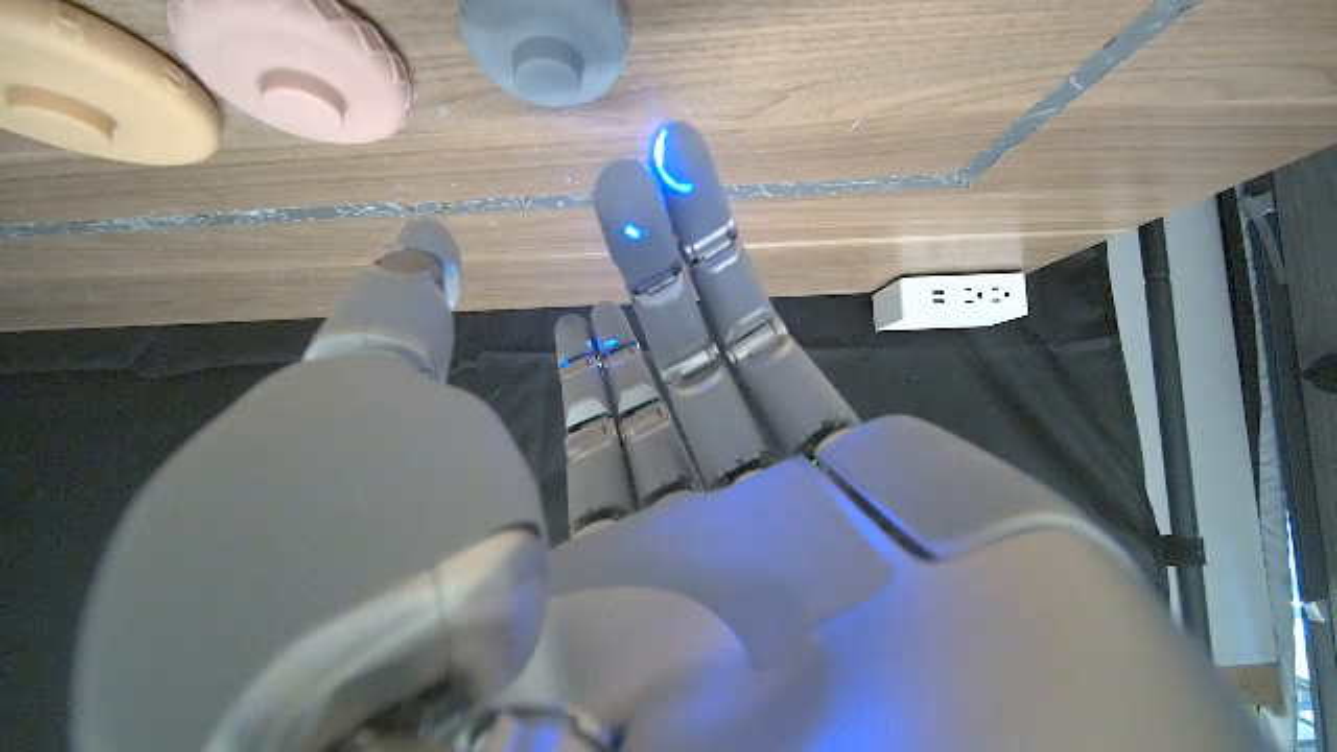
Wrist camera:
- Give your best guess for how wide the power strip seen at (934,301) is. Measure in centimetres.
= 5.6
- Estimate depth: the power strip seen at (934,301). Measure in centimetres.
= 50.6
